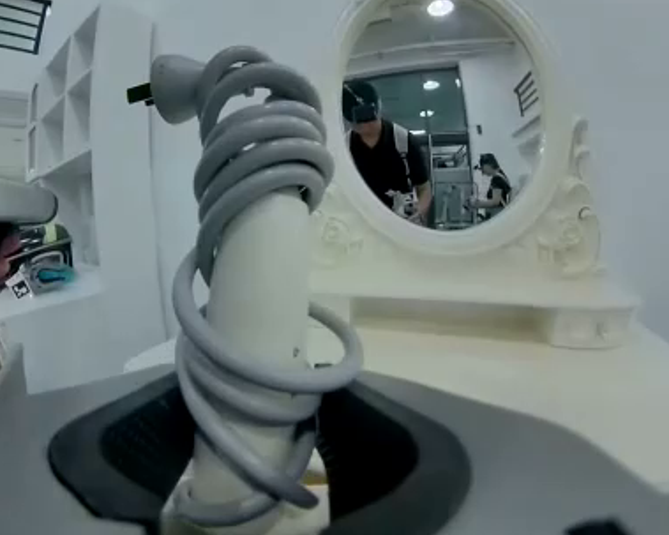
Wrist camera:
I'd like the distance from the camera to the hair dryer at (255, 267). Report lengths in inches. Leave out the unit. 3.5
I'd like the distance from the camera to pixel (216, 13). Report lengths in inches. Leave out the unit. 23.3
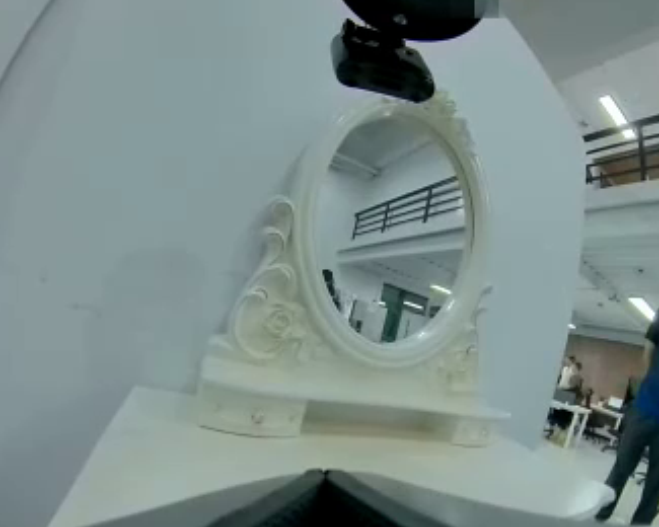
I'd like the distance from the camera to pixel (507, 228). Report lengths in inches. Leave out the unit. 34.2
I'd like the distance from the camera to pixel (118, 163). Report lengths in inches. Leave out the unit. 20.7
